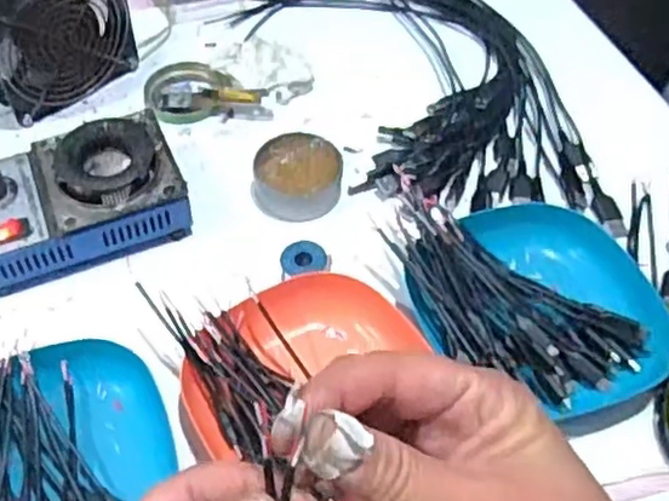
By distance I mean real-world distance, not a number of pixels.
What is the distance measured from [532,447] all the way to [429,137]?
0.369 meters

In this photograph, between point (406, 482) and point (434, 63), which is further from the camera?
point (434, 63)

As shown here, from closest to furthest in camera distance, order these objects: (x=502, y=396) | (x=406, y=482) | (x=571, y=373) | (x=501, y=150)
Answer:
(x=406, y=482)
(x=502, y=396)
(x=571, y=373)
(x=501, y=150)

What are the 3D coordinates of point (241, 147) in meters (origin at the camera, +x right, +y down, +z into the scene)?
(-0.072, -0.080, 0.593)

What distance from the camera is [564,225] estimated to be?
53.3cm

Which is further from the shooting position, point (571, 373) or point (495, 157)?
point (495, 157)

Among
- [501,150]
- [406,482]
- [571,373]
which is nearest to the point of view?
[406,482]

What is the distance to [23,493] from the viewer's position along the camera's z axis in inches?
16.44

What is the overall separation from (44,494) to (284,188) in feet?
0.840

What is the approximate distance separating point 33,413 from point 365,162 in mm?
292

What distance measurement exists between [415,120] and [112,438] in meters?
0.329

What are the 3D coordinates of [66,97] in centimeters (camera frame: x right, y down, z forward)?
(-22.1, -12.7, 61.1)

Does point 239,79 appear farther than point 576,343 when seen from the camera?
Yes

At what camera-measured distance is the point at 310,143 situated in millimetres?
561

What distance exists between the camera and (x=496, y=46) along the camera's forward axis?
0.647 m

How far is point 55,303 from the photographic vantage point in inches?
20.11

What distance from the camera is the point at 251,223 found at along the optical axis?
1.795 ft

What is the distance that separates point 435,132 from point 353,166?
0.225 ft

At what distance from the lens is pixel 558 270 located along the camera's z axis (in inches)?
20.61

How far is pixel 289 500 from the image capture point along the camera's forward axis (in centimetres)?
23.7

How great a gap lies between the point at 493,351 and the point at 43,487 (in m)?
0.270

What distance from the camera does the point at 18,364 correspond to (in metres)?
0.443

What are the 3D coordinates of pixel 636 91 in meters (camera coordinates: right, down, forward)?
(0.231, -0.125, 0.633)
